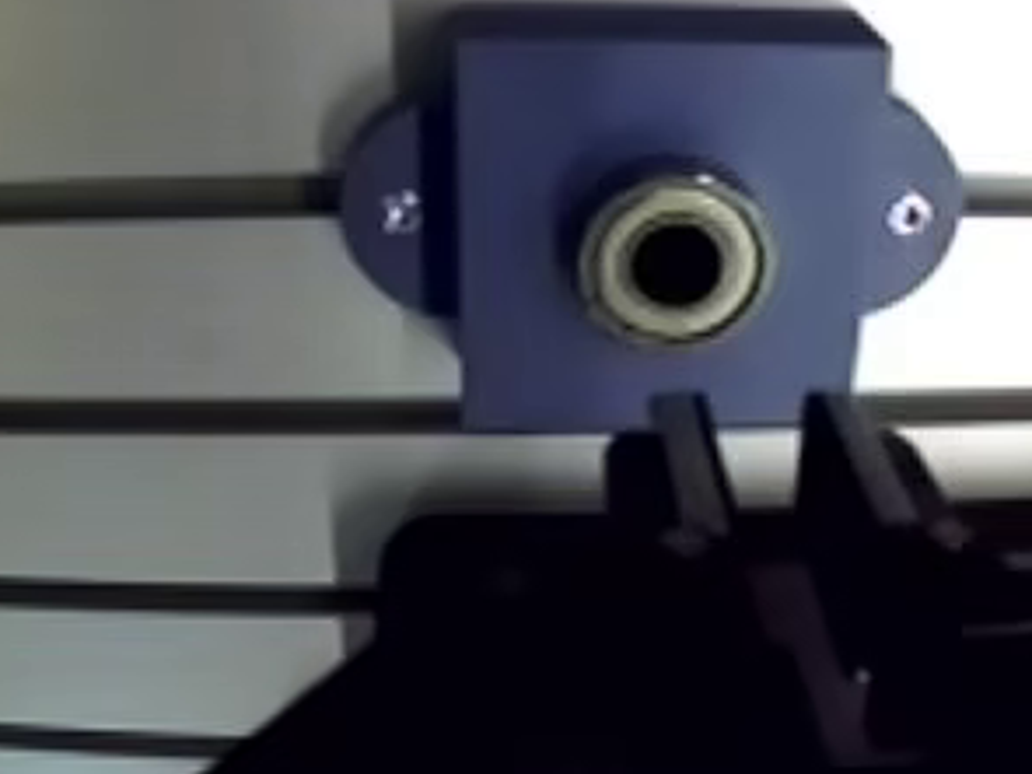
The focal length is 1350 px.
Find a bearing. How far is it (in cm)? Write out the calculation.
Position in the image: (606, 264)
Endpoints: (582, 259), (767, 259)
Span in pixels = 767 - 582 = 185 px
Actual span ~ 3.3 cm
Distance from the camera = focal length * actual span / span in pixels = 1350 * 3.3 / 185 = 24.1 cm
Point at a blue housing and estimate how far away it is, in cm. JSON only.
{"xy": [550, 141], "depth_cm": 22.8}
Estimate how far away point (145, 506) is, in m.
0.291
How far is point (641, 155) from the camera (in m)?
0.230
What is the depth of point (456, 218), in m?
0.234
